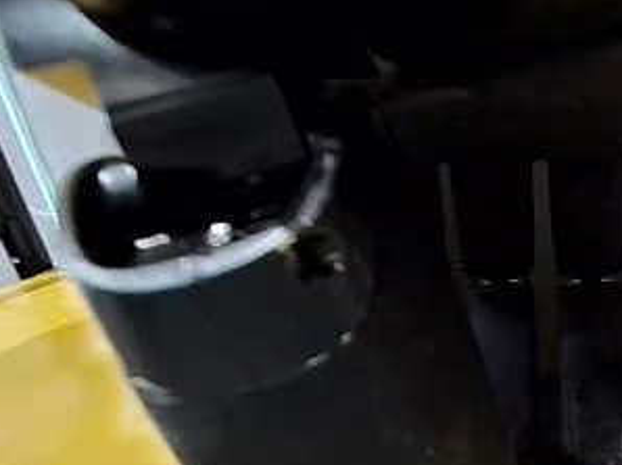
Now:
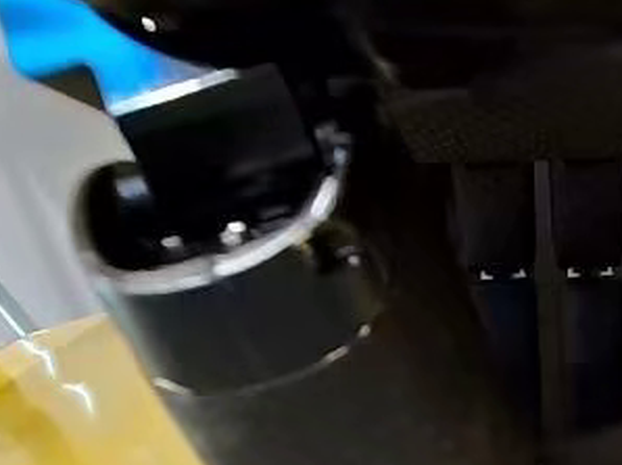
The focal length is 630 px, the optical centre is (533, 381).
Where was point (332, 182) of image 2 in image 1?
on the gripper
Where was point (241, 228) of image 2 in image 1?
on the gripper
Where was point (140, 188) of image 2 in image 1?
on the gripper
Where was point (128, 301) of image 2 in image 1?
on the gripper
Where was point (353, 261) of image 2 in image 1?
on the gripper
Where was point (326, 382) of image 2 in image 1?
on the gripper
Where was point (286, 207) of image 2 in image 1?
on the gripper
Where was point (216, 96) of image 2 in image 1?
on the gripper
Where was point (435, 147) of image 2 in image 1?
on the gripper
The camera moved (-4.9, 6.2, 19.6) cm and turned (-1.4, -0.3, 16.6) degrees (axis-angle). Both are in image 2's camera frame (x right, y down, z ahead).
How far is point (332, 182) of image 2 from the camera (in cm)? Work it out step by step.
Same point in image 1: it moves with the camera, so can't triangulate
Estimated depth ≈ 5.1 cm
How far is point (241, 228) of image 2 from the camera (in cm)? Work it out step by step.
Same point in image 1: it moves with the camera, so can't triangulate
Estimated depth ≈ 5.4 cm
